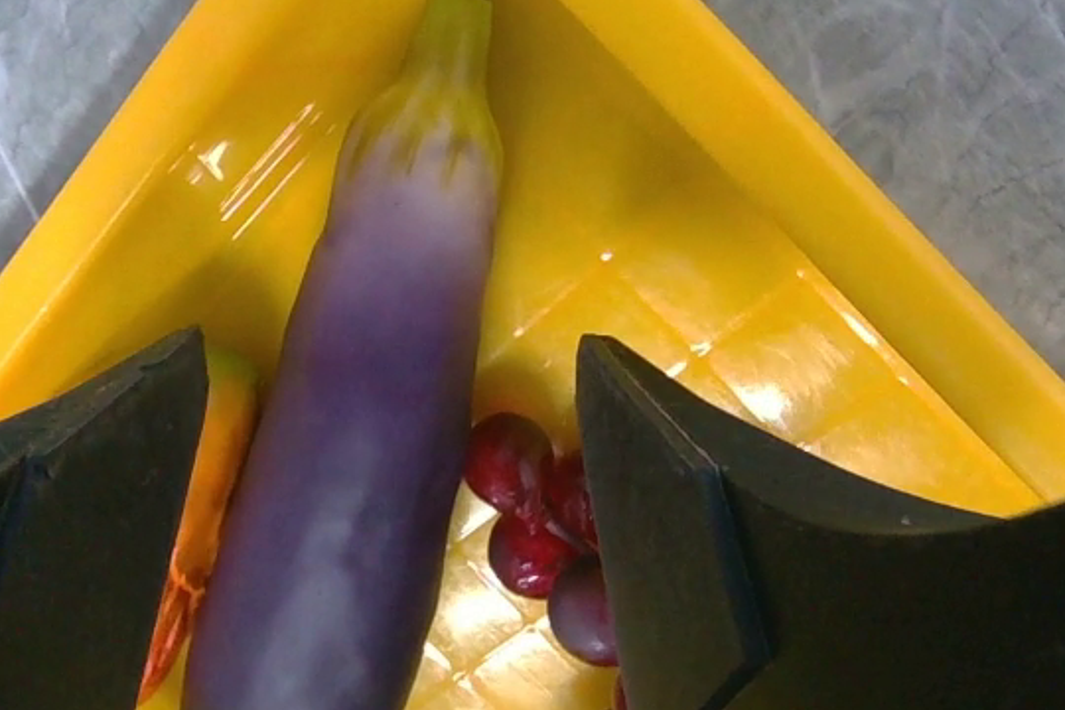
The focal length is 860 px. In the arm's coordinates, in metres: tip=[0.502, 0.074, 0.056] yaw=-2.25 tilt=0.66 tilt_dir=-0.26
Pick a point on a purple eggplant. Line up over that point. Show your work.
Purple eggplant: at (314, 618)
Spot straight below the gripper: (410, 333)
Error right in the picture ≈ -0.017 m
Error up in the picture ≈ -0.059 m
Picture right, in the arm's axes = (cos(yaw), sin(yaw)) = (cos(-2.25), sin(-2.25)) = (-0.628, -0.778)
Picture up, in the arm's axes = (-sin(yaw), cos(yaw)) = (0.778, -0.628)
Move = error right · picture right + error up · picture up = -0.017 · (-0.628, -0.778) + (-0.059) · (0.778, -0.628) = (-0.035, 0.050) m
Target = tip + move = (0.502, 0.074) + (-0.035, 0.050) = (0.467, 0.124) m
Length of the move = √((-0.035)² + 0.050²) = 0.061 m
Already lined up (within 0.02 m)? 0.061 ≥ 0.02, so no
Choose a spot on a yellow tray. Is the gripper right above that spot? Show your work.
Yellow tray: at (703, 239)
Spot straight below the gripper: (410, 333)
Error right in the picture ≈ 0.051 m
Error up in the picture ≈ 0.014 m
Picture right, in the arm's axes = (cos(yaw), sin(yaw)) = (cos(-2.25), sin(-2.25)) = (-0.628, -0.778)
Picture up, in the arm's axes = (-sin(yaw), cos(yaw)) = (0.778, -0.628)
Move = error right · picture right + error up · picture up = 0.051 · (-0.628, -0.778) + 0.014 · (0.778, -0.628) = (-0.021, -0.048) m
Target = tip + move = (0.502, 0.074) + (-0.021, -0.048) = (0.481, 0.026) m
Length of the move = √((-0.021)² + (-0.048)²) = 0.052 m
Lined up (within 0.02 m)? 0.052 ≥ 0.02, so no
